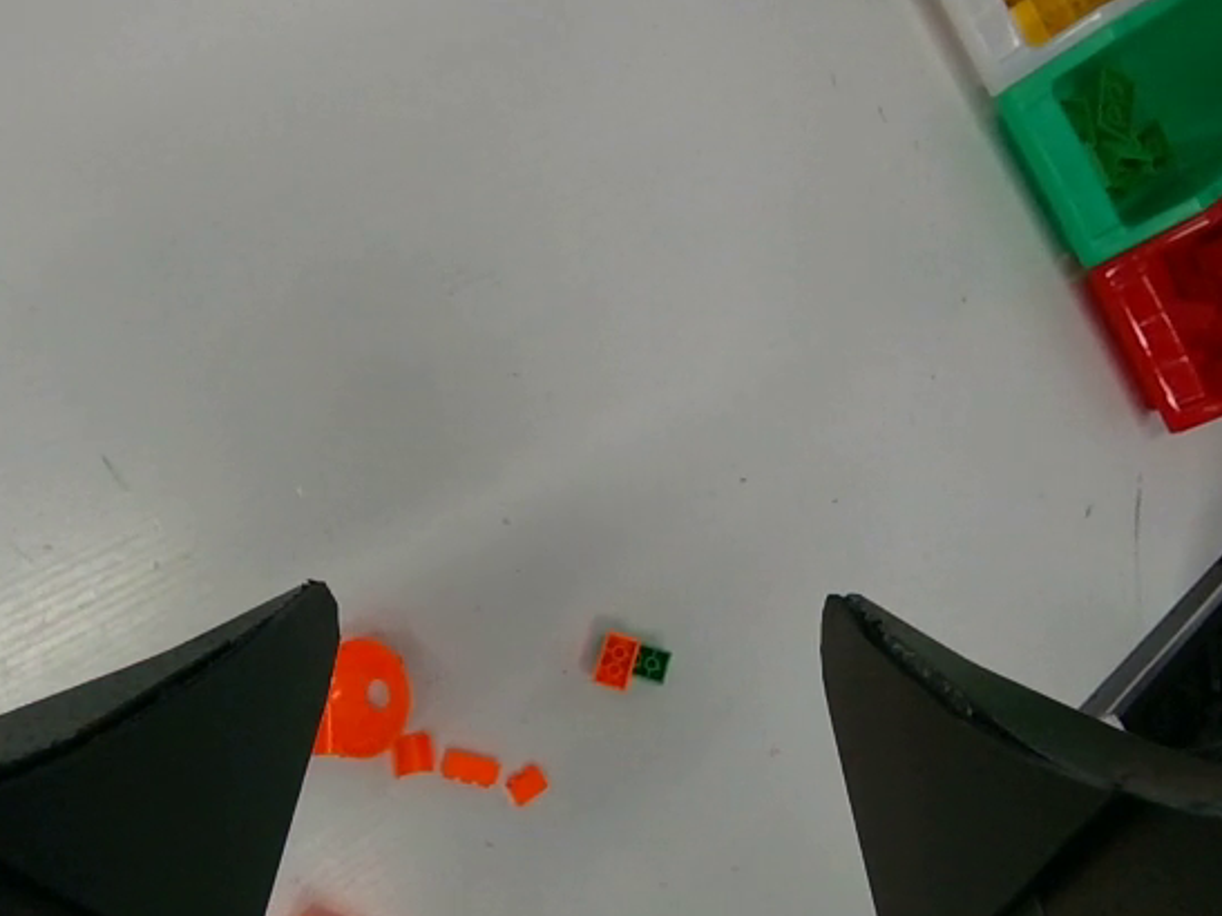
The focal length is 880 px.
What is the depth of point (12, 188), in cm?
34.2
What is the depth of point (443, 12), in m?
0.421
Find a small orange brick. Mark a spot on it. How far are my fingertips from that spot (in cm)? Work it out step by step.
Where the fingertips would meet: pixel (576, 607), depth ≈ 14.9 cm
Small orange brick: pixel (468, 767), depth ≈ 37.8 cm
Ahead = object depth − fingertip depth = 37.8 − 14.9 = 22.9 cm
Right of the fingertips ≈ -5.6 cm
Down from the fingertips ≈ 9.7 cm
Total distance = √(ahead² + right² + down²) = √(22.9² + (-5.6)² + 9.7²) = 25.5 cm
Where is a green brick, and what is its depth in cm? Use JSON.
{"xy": [651, 664], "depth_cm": 40.8}
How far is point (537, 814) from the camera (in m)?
0.392
